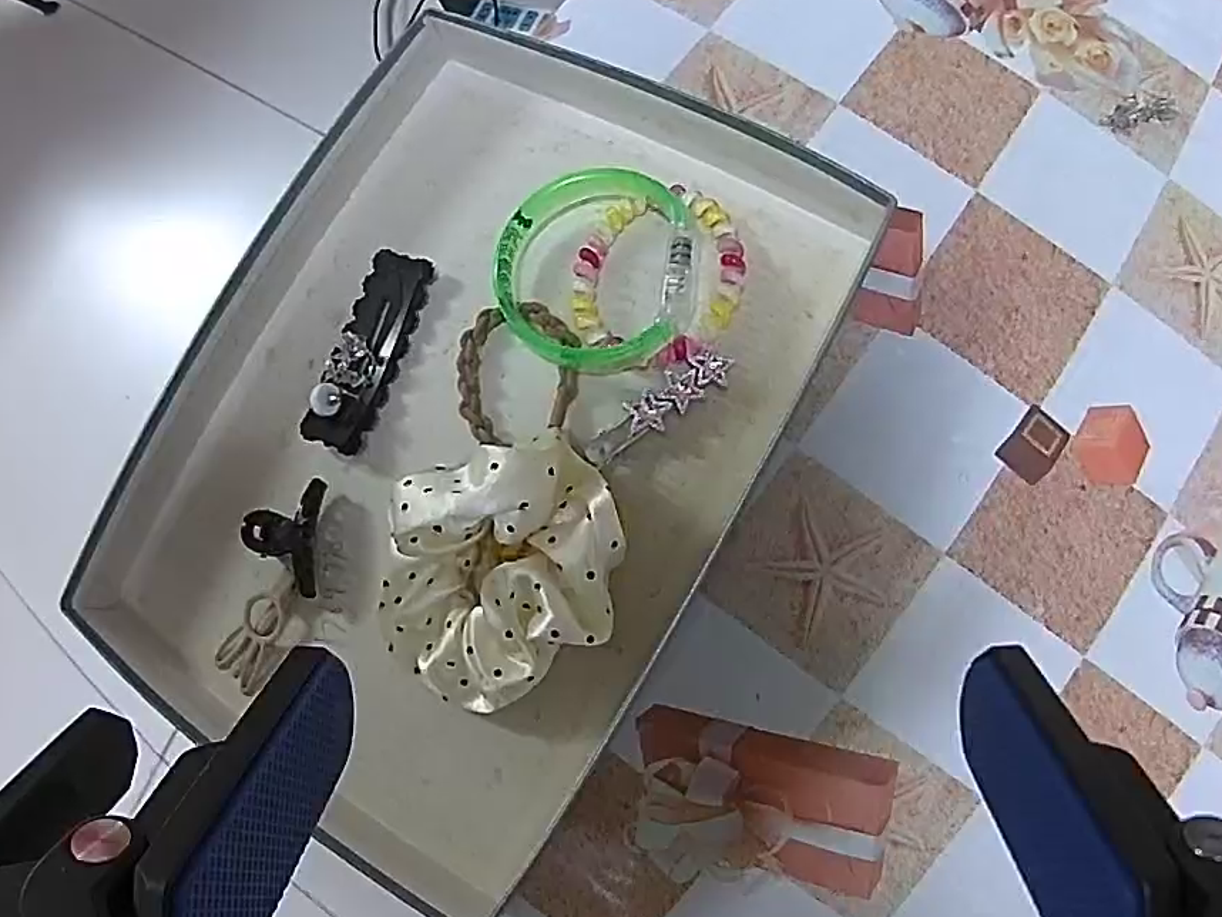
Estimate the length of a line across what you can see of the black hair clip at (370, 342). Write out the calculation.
Real size ≈ 7.9 cm
Edge pixels: (326, 446), (407, 257)
Apparent size = √((407 - 326)² + (446 - 257)²) = 206 px
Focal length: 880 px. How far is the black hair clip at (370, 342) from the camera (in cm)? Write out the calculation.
Distance from the camera = focal length × real size / apparent size = 880 × 7.9 / 206 = 33.7 cm
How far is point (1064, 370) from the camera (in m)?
0.307
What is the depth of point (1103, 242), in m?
0.315
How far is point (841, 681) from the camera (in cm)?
29.4
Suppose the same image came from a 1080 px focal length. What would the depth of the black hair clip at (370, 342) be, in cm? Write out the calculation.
Distance from the camera = focal length × real size / apparent size = 1080 × 7.9 / 206 = 41.4 cm
